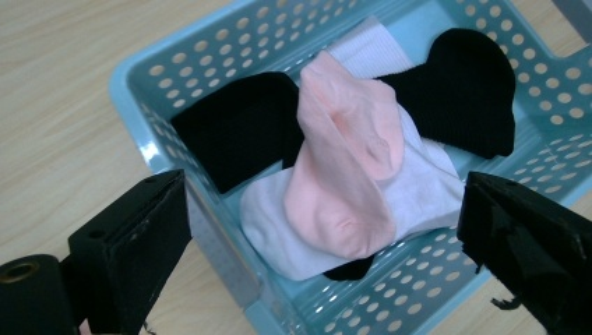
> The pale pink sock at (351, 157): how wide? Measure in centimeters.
I'd say 7.2 cm.
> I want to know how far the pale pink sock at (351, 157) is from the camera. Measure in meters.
I'd estimate 0.202 m.
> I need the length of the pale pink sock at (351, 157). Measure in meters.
0.123 m.
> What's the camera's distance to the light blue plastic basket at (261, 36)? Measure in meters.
That's 0.217 m.
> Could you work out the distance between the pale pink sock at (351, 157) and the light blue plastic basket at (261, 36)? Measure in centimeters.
10.7 cm
